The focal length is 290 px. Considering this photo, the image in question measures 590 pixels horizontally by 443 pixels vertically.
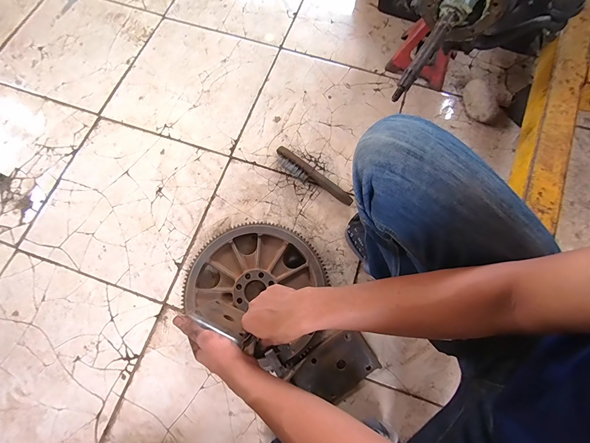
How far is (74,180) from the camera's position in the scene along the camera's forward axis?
2.538ft

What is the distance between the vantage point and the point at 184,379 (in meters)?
0.636

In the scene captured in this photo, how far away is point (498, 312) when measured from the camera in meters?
0.285

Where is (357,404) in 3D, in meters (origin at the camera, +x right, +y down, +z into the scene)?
(0.130, 0.383, 0.617)

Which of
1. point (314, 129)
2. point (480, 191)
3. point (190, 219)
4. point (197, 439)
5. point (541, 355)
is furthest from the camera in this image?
point (314, 129)

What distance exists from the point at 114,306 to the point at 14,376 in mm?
237

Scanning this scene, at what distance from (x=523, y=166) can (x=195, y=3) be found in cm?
105.2

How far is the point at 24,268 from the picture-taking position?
706mm

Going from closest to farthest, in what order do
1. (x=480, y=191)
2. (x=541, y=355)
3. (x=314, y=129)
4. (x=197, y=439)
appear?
(x=480, y=191), (x=541, y=355), (x=197, y=439), (x=314, y=129)

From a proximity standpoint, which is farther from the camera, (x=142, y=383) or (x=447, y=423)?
(x=142, y=383)

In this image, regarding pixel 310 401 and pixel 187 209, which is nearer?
pixel 310 401

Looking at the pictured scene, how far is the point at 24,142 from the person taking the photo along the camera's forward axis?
31.34 inches

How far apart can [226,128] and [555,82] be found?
0.794 metres

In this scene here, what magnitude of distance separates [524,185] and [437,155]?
0.448m

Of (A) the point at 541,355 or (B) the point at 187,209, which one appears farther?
(B) the point at 187,209

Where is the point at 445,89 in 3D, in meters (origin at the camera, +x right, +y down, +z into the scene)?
(0.441, -0.386, 0.862)

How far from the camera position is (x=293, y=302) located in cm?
35.6

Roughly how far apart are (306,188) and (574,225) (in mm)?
667

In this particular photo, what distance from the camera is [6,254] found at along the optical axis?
0.718 metres

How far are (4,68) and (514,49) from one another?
1526mm

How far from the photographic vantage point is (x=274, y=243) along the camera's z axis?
687mm

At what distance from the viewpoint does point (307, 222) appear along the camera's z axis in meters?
0.741

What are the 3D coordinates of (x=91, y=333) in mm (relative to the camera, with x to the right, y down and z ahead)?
(-459, 253, 663)
